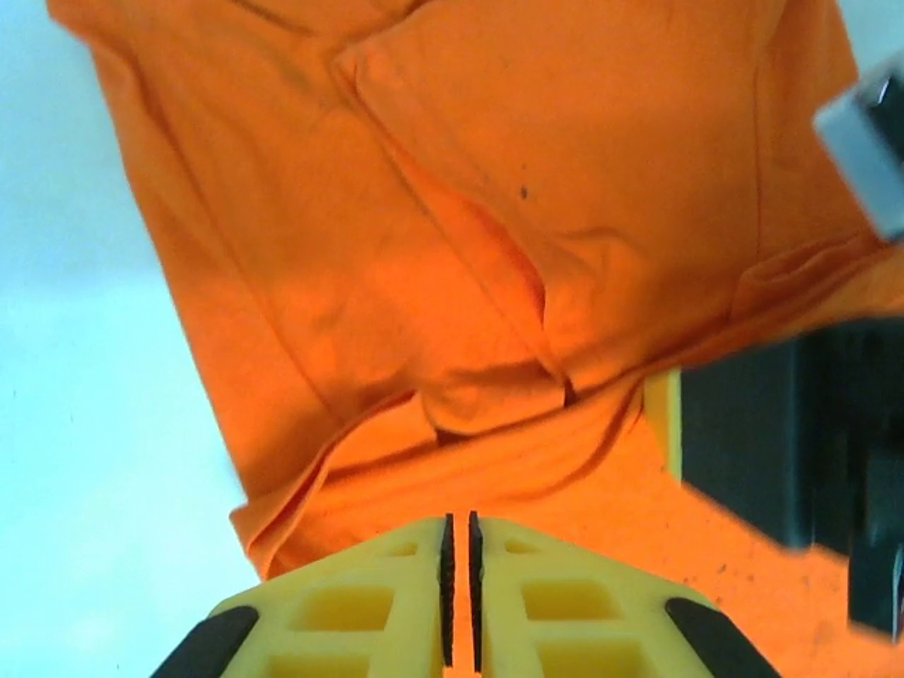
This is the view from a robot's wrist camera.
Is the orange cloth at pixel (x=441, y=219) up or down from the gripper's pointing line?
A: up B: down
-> A
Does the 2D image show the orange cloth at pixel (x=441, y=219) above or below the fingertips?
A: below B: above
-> B
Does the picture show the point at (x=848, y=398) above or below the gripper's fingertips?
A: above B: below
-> A
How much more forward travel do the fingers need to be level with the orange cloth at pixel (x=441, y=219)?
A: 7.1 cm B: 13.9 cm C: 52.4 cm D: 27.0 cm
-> B
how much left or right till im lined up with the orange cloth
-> 0.7 cm to the left.
